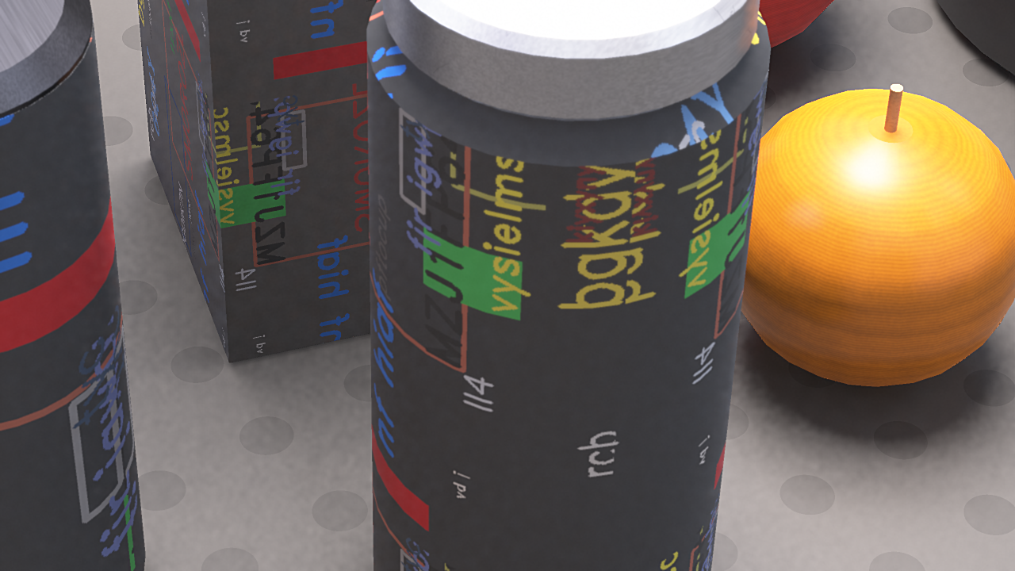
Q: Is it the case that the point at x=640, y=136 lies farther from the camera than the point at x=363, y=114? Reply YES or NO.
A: NO
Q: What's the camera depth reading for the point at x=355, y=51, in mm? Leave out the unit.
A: 503
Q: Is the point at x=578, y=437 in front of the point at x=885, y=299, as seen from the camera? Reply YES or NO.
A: YES
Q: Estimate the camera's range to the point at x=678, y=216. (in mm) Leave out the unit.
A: 403
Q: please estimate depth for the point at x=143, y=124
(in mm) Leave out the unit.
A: 604
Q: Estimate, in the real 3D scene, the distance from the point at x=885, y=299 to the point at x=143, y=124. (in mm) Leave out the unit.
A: 187
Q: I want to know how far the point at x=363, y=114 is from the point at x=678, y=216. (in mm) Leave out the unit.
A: 125
